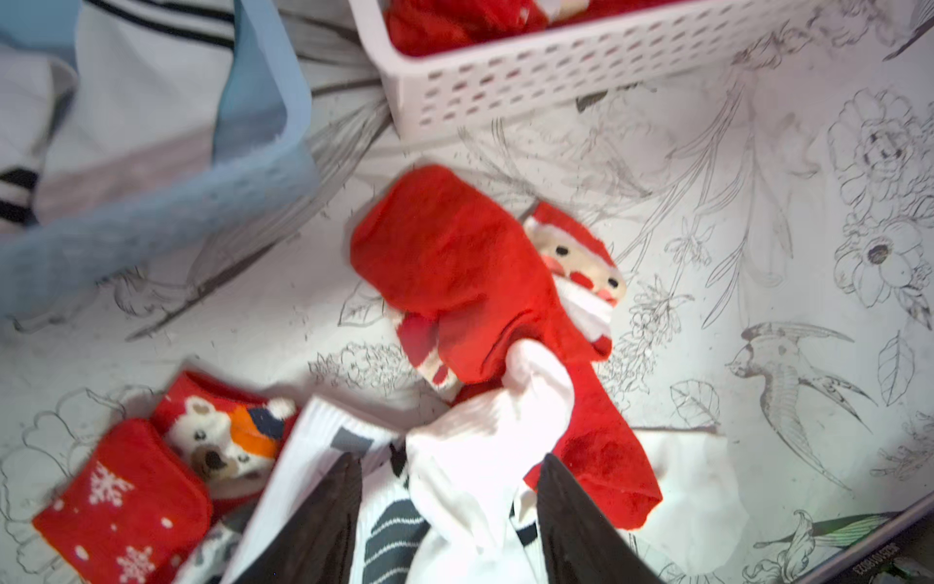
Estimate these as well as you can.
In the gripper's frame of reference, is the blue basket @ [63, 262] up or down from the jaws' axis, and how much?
Up 3.3 centimetres
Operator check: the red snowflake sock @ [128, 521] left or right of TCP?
Left
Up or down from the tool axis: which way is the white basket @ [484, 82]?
Up
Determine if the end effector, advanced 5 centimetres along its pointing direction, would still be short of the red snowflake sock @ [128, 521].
No
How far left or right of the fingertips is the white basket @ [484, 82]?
Right 1.7 centimetres
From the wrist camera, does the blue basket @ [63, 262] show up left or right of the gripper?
Left
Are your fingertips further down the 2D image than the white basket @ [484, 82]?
Yes
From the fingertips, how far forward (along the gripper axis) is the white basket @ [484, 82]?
12.4 centimetres
